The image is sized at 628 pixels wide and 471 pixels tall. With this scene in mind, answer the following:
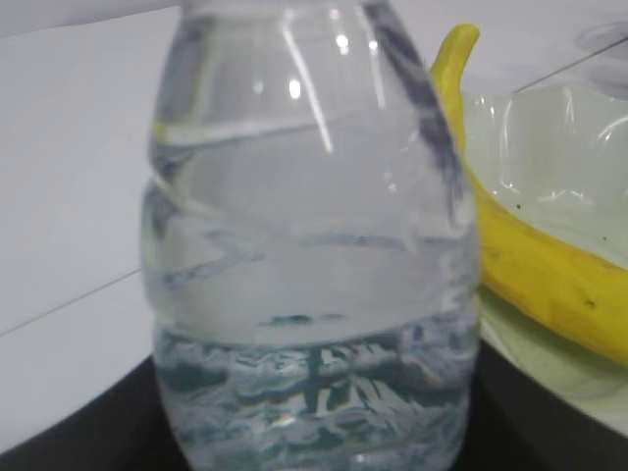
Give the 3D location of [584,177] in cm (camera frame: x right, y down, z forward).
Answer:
(16.3, -2.6, 29.4)

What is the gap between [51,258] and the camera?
28.1 cm

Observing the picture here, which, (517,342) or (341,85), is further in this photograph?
(341,85)

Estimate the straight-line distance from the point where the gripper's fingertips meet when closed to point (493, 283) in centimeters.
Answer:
12.4

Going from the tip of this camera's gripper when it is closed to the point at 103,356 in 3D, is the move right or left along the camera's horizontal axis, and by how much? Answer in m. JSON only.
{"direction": "left", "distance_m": 0.098}

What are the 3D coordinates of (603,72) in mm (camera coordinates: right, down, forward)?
(289, -147, 486)

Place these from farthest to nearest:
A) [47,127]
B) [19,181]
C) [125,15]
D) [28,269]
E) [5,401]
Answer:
[125,15], [47,127], [19,181], [28,269], [5,401]

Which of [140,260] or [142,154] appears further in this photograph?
[142,154]

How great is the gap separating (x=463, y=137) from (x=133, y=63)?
16.11 inches

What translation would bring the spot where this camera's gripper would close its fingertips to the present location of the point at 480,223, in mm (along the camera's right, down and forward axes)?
(76, -30, 108)

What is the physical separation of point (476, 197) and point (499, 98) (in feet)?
0.329

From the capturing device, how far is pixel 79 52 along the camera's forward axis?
1.918 ft

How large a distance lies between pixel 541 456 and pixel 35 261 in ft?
0.942

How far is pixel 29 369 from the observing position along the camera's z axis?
0.219 m

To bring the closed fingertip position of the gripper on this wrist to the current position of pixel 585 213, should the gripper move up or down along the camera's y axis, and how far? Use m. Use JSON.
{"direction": "up", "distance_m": 0.035}

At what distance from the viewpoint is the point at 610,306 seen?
180 mm

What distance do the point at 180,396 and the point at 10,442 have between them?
149 mm

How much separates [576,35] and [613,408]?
1.762 ft

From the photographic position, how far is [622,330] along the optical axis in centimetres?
17.4

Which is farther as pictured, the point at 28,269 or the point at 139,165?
the point at 139,165

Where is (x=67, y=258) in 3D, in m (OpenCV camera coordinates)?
(-0.143, 0.022, 0.280)

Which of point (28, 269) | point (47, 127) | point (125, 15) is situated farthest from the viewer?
point (125, 15)

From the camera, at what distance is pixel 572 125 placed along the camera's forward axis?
29.9 cm

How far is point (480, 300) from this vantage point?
23.8 centimetres

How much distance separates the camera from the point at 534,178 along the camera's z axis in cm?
30.2

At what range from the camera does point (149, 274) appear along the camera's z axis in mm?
281

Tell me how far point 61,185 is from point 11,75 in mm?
279
